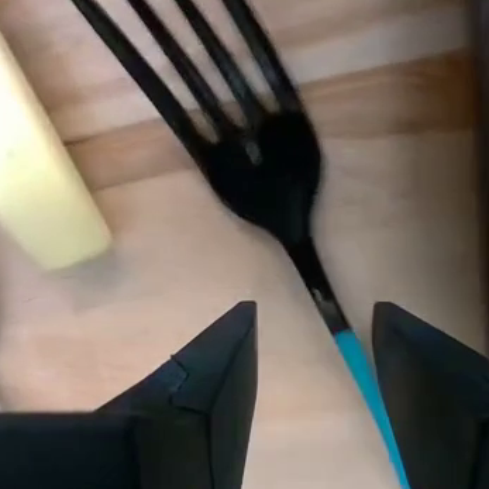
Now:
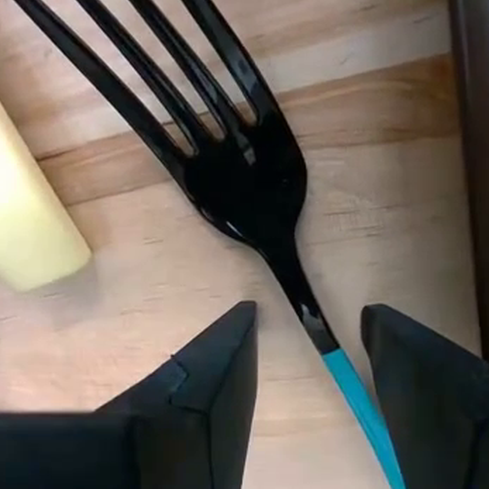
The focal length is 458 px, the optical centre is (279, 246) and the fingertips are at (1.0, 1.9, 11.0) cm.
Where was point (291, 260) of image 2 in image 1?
[306, 245]
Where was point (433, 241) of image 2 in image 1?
[440, 229]
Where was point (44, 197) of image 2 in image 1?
[70, 180]
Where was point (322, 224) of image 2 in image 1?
[336, 210]
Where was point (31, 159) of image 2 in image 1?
[59, 142]
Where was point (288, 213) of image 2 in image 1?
[303, 200]
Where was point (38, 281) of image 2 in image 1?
[61, 262]
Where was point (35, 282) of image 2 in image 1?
[60, 263]
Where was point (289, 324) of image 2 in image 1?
[304, 306]
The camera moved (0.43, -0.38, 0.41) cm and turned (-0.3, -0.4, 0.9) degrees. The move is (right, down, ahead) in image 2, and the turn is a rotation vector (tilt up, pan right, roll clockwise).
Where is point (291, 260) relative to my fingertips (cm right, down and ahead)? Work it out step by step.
Same point in image 1: (306, 245)
Lens distortion: small
With the camera's turn undone = (306, 245) rotated by (0.3, 0.4, -0.9) degrees = (309, 242)
Disparity in x = 309 - 291 = 18 px
Pixels from centre = 309 - 279 = 30 px
Depth = (focal length · move right - pixels from centre · move ahead) / disparity = (458 · 0.43 - 30 · 0.41) / 18 = (196.94 - 12.3) / 18 = 184.64 / 18 = 10.3 cm
Right of the camera = (x - centre x) · depth / focal length = (291 - 279) · 10.3 / 458 = 0.3 cm
Down from the camera = (y - centre y) · depth / focal length = (260 - 246) · 10.3 / 458 = 0.3 cm
Offset = (right, down, depth) - fingertips = (0.3, 0.3, 10.3) - (1.0, 1.9, 11.0) = (-0.7, -1.6, -0.7) cm
Between the fingers? maybe
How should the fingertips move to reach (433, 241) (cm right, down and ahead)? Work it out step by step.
Same point in image 1: (440, 229)
Lens distortion: small
With the camera's turn undone = (440, 229) rotated by (0.3, 0.4, -0.9) degrees = (443, 224)
Disparity in y = 224 - 241 = -17 px
Pixels from centre = 224 - 246 = -22 px
Depth = (focal length · move down - pixels from centre · move ahead) / disparity = (458 · (-0.38) - (-22) · 0.41) / (-17) = (-174.04 - (-9.02)) / (-17) = -165.02 / (-17) = 9.7 cm
Right of the camera = (x - centre x) · depth / focal length = (433 - 279) · 9.7 / 458 = 3.3 cm
Down from the camera = (y - centre y) · depth / focal length = (241 - 246) · 9.7 / 458 = -0.1 cm
Offset = (right, down, depth) - fingertips = (3.3, -0.1, 9.7) - (1.0, 1.9, 11.0) = (2.3, -2.0, -1.3) cm
Between the fingers? no
